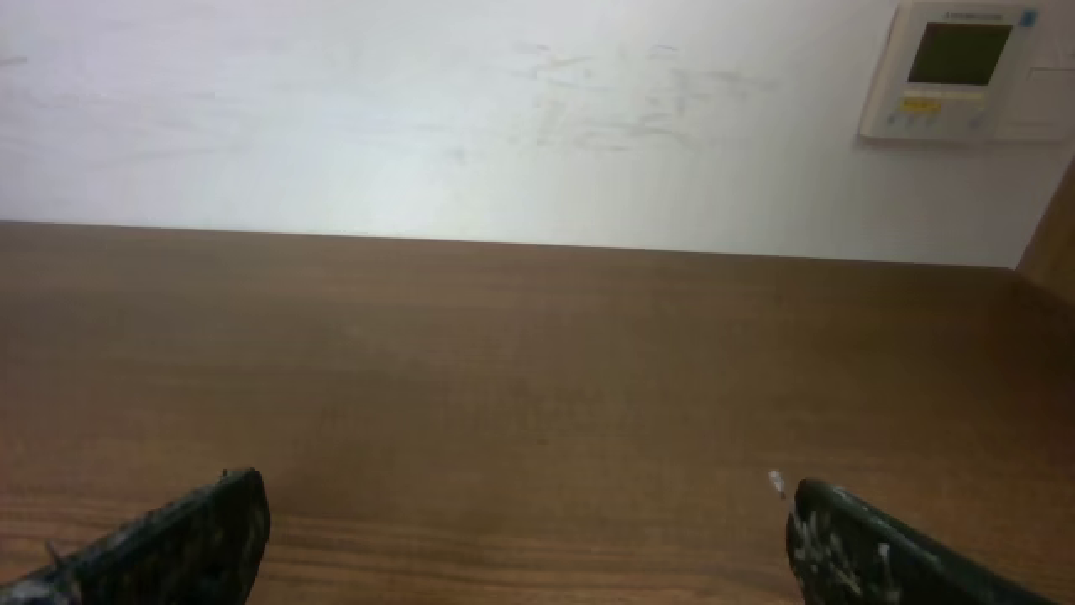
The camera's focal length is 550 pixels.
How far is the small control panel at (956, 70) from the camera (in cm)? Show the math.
True size: about 14.7 cm
Opposite edges: (879, 66), (1020, 74)
Size in the image = sqrt((1020 - 879)^2 + (74 - 66)^2) = 141 px
Depth = focal length * true size / size in the image = 550 * 14.7 / 141 = 57.3 cm
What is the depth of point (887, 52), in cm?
54.0
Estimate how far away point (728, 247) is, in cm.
63.8
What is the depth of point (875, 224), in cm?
62.5
